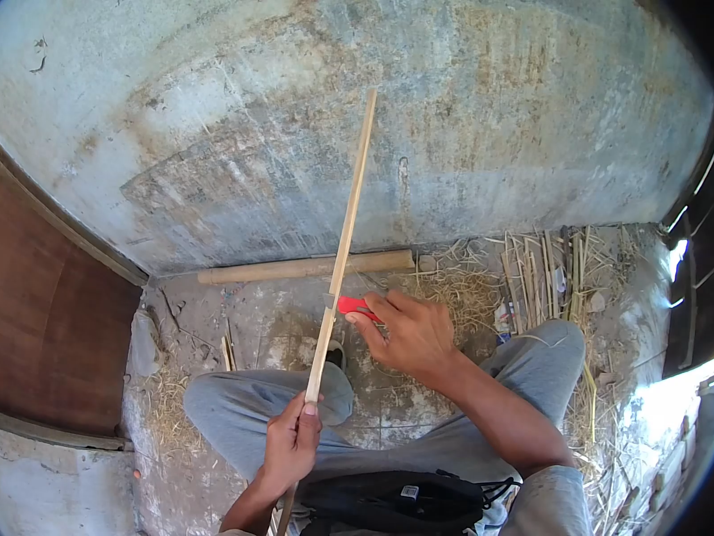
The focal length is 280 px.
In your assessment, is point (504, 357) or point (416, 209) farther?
point (416, 209)

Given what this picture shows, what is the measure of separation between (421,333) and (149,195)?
0.84 meters

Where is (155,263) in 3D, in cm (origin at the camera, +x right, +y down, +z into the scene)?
(-89.2, -2.2, 99.2)

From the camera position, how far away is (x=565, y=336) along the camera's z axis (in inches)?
11.78

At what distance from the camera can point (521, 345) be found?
36.1 centimetres

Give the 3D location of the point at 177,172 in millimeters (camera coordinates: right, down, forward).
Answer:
(-481, -262, 600)

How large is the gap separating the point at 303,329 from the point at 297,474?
0.65 m

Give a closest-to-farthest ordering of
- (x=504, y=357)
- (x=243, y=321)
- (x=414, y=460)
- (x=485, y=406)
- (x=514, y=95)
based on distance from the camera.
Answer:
(x=485, y=406) → (x=414, y=460) → (x=504, y=357) → (x=514, y=95) → (x=243, y=321)

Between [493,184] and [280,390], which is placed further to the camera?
[493,184]

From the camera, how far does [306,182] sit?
2.284ft

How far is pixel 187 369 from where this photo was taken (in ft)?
2.87

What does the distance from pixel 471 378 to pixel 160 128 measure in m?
0.78

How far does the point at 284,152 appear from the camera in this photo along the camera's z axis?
599 mm

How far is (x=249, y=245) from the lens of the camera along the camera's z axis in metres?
0.93

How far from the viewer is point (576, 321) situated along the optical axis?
0.68 m

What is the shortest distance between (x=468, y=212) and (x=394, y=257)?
282mm

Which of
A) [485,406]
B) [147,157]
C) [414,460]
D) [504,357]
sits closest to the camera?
[485,406]

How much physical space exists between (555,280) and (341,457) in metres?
0.86

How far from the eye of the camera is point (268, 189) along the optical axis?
70.4cm

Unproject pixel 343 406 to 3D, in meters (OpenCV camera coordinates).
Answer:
(-0.031, 0.382, 0.693)

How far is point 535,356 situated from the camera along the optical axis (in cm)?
32.0

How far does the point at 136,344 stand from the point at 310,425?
108.8 centimetres
